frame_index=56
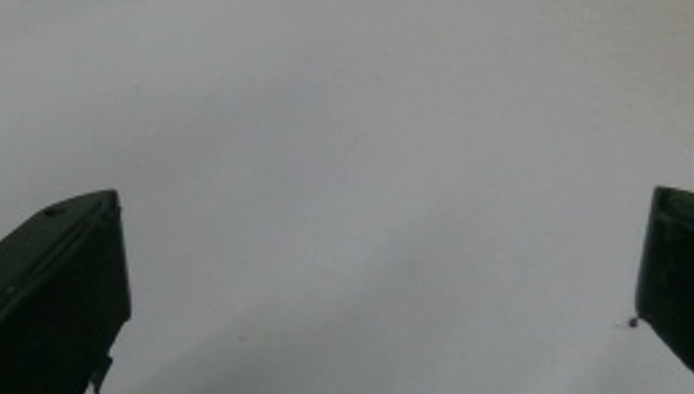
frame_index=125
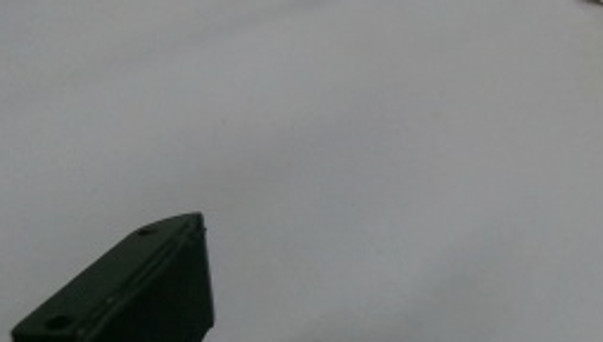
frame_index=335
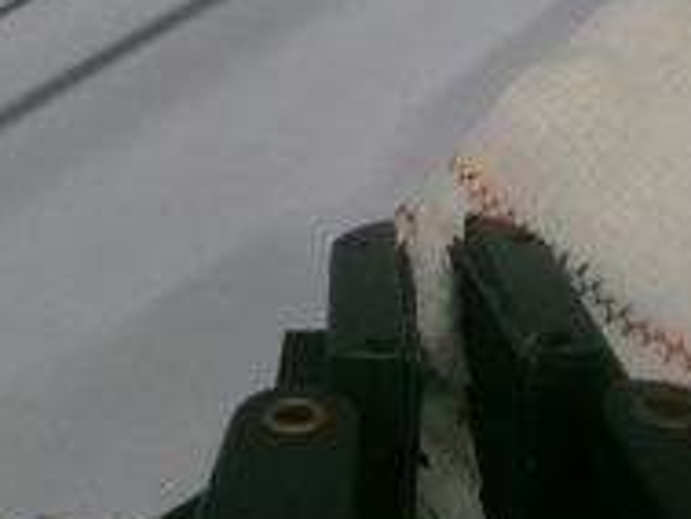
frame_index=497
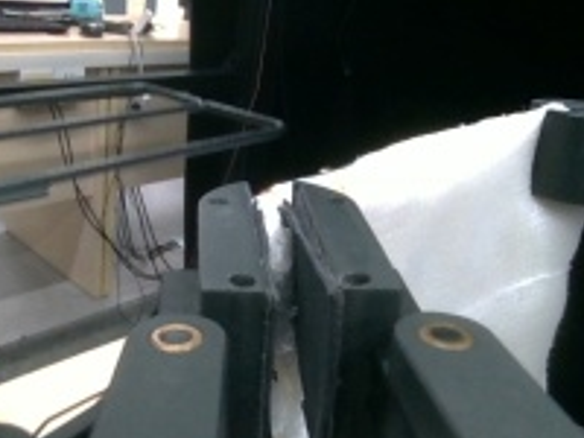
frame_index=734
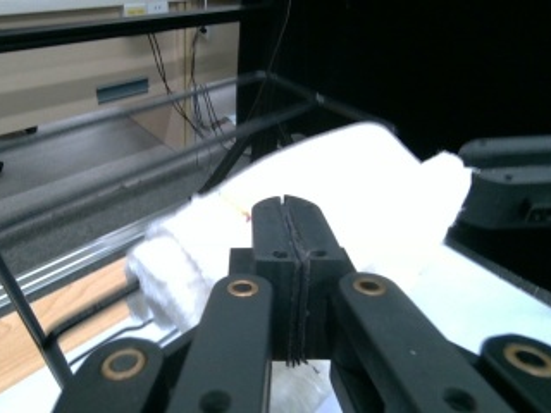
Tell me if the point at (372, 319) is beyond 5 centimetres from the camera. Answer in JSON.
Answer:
{"answer": true}
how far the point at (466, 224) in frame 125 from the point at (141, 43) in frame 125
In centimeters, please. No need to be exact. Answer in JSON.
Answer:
{"answer_cm": 14}
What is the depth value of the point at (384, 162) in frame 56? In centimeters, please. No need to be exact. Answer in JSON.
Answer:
{"answer_cm": 17}
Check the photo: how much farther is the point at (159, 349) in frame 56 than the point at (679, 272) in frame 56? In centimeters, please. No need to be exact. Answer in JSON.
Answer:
{"answer_cm": 4}
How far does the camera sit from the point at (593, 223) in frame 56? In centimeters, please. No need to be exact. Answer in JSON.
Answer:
{"answer_cm": 17}
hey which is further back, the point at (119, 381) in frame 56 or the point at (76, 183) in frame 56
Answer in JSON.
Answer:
{"answer": "point at (76, 183) in frame 56"}
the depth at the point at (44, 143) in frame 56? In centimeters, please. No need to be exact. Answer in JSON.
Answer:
{"answer_cm": 16}
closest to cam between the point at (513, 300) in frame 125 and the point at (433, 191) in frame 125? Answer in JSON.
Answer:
{"answer": "point at (513, 300) in frame 125"}
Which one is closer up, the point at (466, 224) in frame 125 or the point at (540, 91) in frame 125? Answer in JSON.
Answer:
{"answer": "point at (466, 224) in frame 125"}
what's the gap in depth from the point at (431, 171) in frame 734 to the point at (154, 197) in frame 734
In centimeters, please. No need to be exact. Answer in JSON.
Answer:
{"answer_cm": 135}
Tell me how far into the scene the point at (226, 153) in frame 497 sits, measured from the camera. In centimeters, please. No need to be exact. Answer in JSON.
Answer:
{"answer_cm": 150}
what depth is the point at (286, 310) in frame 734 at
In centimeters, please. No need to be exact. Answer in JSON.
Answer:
{"answer_cm": 8}
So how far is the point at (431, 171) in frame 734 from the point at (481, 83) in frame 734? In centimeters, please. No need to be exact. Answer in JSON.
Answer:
{"answer_cm": 112}
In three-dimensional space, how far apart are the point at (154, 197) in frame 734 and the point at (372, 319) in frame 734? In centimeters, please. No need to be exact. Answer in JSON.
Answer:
{"answer_cm": 153}
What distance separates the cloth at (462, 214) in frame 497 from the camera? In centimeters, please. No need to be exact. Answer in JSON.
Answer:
{"answer_cm": 18}
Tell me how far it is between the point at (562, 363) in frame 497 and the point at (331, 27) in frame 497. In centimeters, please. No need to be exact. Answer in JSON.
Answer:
{"answer_cm": 85}
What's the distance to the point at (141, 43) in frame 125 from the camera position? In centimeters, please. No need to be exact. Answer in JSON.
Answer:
{"answer_cm": 22}
